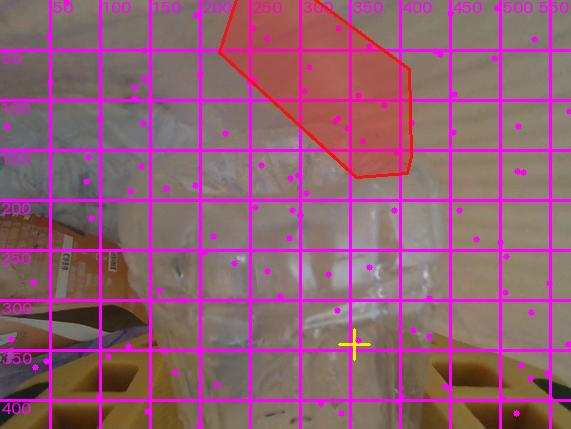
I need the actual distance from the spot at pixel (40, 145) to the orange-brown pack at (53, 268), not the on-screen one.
2.6 in
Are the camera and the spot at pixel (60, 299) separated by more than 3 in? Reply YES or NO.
YES
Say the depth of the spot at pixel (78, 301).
5.2 in
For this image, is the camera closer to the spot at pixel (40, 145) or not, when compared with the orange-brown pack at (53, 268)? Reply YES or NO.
NO
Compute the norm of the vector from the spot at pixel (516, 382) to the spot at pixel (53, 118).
7.6 in
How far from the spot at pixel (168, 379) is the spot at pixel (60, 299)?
3.3 in
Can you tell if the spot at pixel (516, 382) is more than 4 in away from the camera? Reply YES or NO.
NO
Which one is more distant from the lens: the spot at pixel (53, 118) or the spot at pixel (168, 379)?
the spot at pixel (53, 118)
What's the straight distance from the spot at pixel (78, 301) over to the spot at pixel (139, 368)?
3.1 in
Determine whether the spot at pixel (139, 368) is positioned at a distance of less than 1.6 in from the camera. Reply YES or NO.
NO
